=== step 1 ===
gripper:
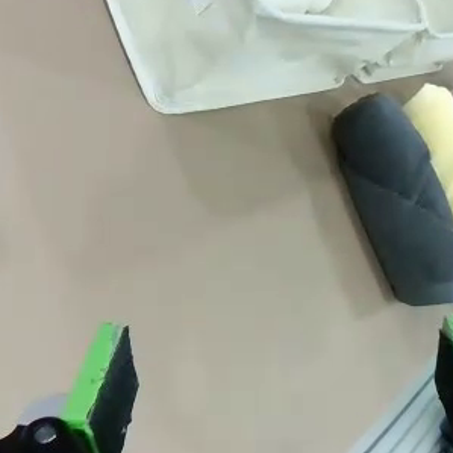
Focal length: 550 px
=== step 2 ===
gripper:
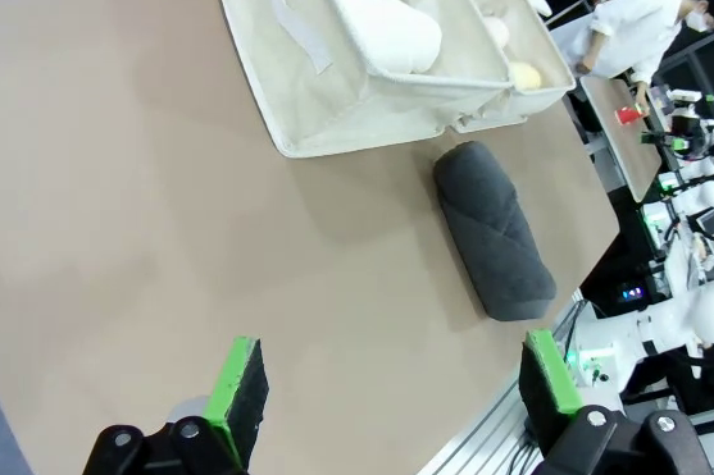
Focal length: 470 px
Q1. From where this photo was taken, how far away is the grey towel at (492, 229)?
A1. 20.2 in

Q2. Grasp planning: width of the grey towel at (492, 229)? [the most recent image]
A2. 3.5 in

